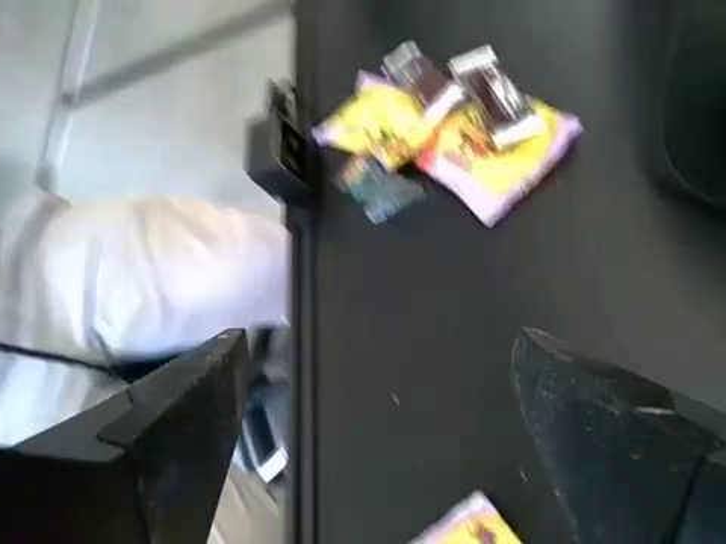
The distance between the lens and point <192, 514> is 7.4 cm.
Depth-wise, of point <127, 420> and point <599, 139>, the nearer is point <127, 420>.
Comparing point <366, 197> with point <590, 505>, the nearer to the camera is point <590, 505>.
